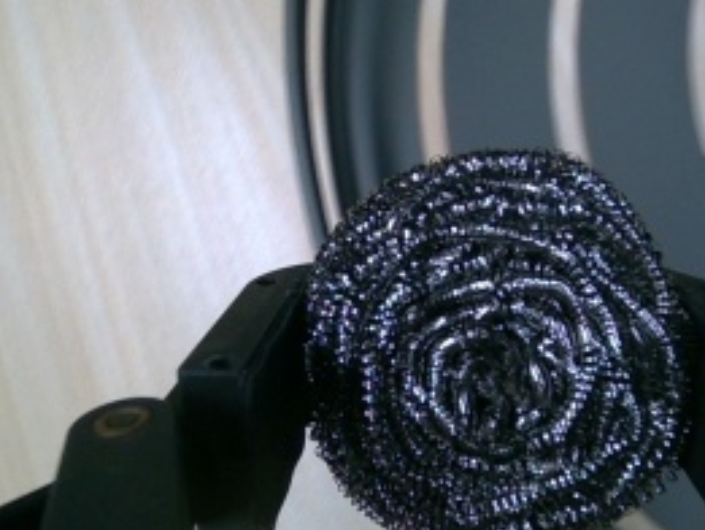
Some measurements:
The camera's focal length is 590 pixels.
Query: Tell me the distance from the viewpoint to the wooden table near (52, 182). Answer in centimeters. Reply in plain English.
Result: Looking through the camera, the wooden table near (52, 182) is about 20.9 cm away.
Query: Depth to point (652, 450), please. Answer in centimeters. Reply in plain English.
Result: Point (652, 450) is at a depth of 7.0 cm.
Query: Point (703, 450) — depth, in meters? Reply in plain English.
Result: The z-distance from the camera to point (703, 450) is 0.074 m.
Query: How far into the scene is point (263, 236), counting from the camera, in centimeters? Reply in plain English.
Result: Point (263, 236) has a depth from the camera of 19.0 cm.
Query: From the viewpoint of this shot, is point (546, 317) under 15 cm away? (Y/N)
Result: Y
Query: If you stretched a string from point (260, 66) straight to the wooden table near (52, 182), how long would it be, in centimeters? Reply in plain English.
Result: In the real scene, point (260, 66) and the wooden table near (52, 182) are separated by 8.2 cm, point to point.
